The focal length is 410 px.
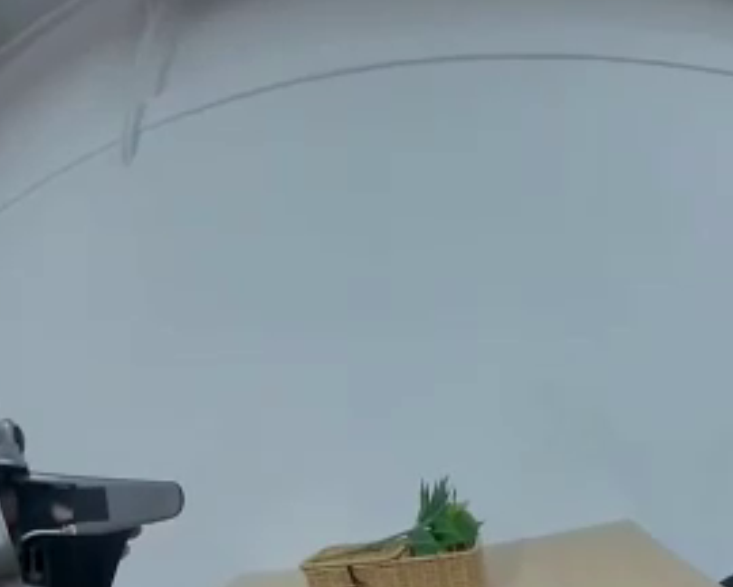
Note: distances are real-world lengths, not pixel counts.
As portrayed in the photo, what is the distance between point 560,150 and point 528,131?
0.107 metres

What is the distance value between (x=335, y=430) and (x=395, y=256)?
44.6cm

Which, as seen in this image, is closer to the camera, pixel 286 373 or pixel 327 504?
pixel 327 504

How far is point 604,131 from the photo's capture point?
1.045 m

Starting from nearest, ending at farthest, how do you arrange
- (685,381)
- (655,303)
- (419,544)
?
(419,544), (685,381), (655,303)

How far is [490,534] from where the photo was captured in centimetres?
82.1

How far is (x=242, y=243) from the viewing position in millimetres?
1233

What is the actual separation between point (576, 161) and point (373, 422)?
2.827 ft

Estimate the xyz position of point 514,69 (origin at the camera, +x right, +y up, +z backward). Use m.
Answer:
(0.376, 0.693, -1.186)

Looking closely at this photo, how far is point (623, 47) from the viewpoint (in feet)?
3.705

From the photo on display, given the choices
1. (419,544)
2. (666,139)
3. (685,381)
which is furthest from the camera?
(666,139)

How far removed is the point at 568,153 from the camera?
3.443 feet

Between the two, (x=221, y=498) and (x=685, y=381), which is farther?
(x=221, y=498)

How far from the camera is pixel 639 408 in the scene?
0.794 meters

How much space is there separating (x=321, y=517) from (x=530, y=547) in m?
0.510

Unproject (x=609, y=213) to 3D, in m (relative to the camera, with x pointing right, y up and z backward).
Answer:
(0.598, 0.242, -0.965)

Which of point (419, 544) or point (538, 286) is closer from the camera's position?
point (419, 544)

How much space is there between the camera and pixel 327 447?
0.999 m

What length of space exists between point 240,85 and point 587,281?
125.5cm

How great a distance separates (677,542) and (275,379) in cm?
109.2

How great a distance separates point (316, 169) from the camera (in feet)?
4.060

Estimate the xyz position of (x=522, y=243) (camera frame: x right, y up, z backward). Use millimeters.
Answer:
(373, 138, -1005)

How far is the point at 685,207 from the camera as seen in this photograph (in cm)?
91.0
